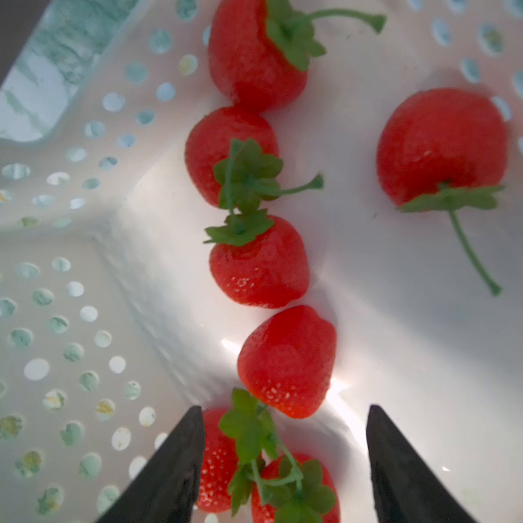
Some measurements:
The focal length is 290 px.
1. Distance from camera: which is greater, the perforated basket @ x=73, y=327 or the red strawberry @ x=288, y=353?
The perforated basket
2. What's the actual width across the red strawberry @ x=288, y=353 in cm?
4.0 cm
3. Please give distance of the perforated basket @ x=73, y=327 from the red strawberry @ x=288, y=353. Report lengths in cm.
11.9 cm
